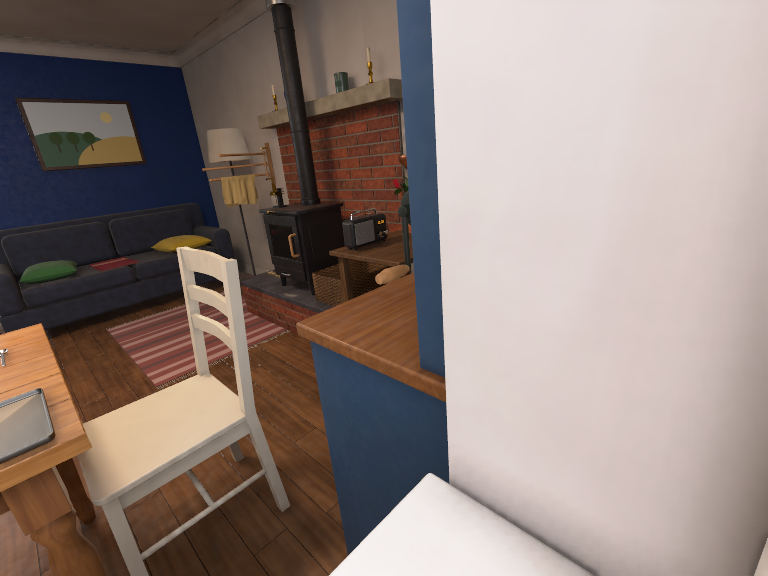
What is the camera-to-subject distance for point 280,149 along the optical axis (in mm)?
3218

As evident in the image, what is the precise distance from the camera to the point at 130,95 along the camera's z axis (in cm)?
382.3

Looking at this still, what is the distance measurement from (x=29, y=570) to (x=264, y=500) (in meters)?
0.76

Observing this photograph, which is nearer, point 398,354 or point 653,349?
point 653,349

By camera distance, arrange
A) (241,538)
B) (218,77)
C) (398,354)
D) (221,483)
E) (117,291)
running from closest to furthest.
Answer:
(398,354)
(241,538)
(221,483)
(117,291)
(218,77)

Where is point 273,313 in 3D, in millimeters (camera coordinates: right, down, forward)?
(-873, 201, 2920)

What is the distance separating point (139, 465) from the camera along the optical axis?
1012 mm

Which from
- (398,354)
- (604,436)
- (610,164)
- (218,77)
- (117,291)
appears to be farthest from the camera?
(218,77)

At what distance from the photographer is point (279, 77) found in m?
2.98

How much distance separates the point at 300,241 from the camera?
248.4 centimetres

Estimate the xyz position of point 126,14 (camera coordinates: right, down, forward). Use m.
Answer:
(-2.031, -2.157, 2.916)

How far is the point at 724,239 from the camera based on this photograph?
14.4 cm

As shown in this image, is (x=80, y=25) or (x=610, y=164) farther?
(x=80, y=25)

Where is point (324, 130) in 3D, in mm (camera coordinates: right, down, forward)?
(-443, -1173, 2755)

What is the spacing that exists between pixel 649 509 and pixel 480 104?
0.23 metres

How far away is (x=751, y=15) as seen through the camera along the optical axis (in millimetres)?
122

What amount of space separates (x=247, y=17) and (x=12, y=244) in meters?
2.75

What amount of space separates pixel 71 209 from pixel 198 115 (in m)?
1.62

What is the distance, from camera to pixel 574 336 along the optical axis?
0.644 feet

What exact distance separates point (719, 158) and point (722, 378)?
0.298 feet

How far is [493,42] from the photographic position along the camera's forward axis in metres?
0.18

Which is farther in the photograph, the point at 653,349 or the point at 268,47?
the point at 268,47

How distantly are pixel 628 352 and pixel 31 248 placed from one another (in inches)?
175.07
